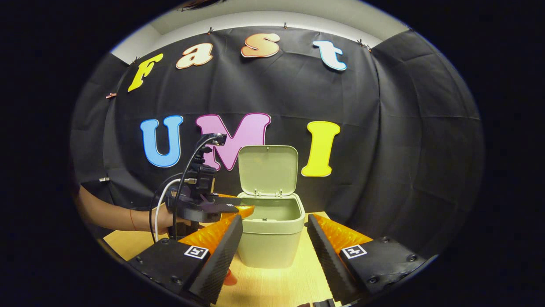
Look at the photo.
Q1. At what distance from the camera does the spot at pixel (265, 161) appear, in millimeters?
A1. Approximately 442mm.

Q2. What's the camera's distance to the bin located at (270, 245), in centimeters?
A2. Approximately 28.6cm.

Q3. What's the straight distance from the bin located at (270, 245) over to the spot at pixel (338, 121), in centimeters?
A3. Approximately 62.4cm.

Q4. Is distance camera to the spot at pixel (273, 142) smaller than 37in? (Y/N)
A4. Y.

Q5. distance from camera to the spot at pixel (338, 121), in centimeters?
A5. Approximately 60.2cm.

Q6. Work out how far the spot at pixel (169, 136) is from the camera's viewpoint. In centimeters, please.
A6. Approximately 57.1cm.

